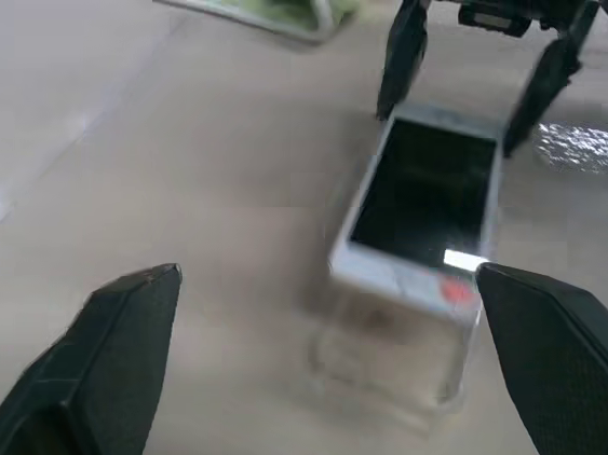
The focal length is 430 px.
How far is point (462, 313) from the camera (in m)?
0.15
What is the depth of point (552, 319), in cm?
7.1
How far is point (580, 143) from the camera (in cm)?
26.3
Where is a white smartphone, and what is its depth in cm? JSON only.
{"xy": [411, 245], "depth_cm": 16.8}
